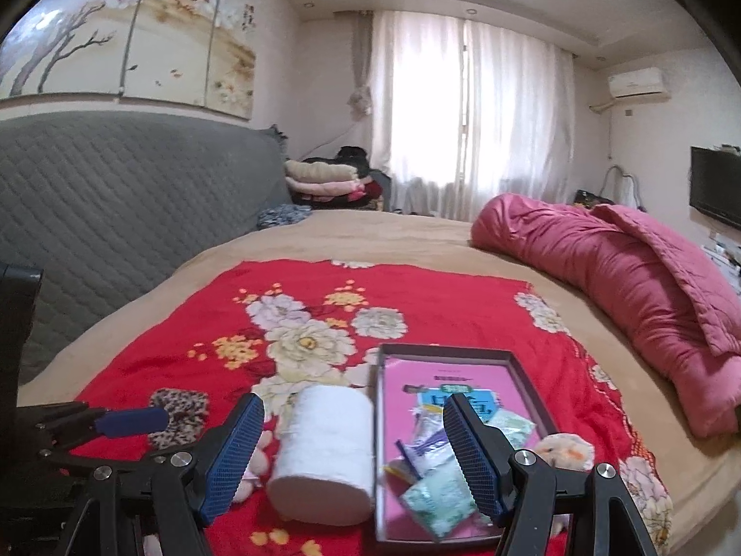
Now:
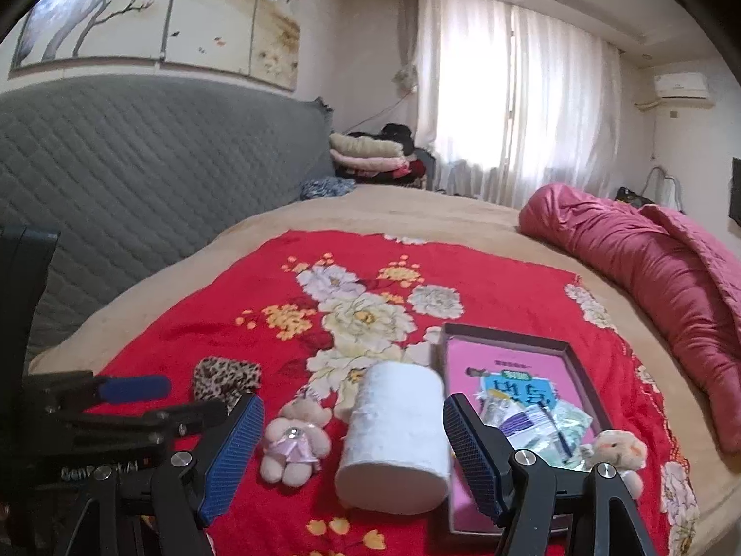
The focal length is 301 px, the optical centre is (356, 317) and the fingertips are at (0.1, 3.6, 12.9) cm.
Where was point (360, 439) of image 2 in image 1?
[285, 456]
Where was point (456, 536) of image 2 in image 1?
[386, 545]
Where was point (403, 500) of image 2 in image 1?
[334, 512]
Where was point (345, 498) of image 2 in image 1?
[282, 511]
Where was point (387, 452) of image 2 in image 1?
[306, 467]
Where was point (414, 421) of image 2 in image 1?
[334, 438]
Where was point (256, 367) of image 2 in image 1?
[204, 396]
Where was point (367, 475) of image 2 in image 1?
[292, 488]
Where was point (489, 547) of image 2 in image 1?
[422, 554]
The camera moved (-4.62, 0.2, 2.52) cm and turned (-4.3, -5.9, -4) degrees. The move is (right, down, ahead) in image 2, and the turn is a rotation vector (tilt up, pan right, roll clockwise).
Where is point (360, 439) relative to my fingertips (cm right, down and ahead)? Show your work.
Same point in image 1: (285, 456)
Lens distortion: too large to triangulate
Estimated depth ~ 21.5 cm
Right of the camera ~ 0.3 cm
Down from the camera ~ 9.2 cm
Offset = (right, down, depth) - fingertips = (0.3, 9.2, 21.5) - (0.1, 3.6, 12.9) = (0.2, 5.6, 8.6) cm
Is that point where the fingertips would close? no
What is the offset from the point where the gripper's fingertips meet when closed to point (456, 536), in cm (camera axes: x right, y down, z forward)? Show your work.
Same point in image 1: (386, 545)
Lens distortion: too large to triangulate
Estimated depth ~ 17.6 cm
Right of the camera ~ 7.7 cm
Down from the camera ~ 16.8 cm
Offset = (right, down, depth) - fingertips = (7.7, 16.8, 17.6) - (0.1, 3.6, 12.9) = (7.6, 13.2, 4.7) cm
Is that point where the fingertips would close? no
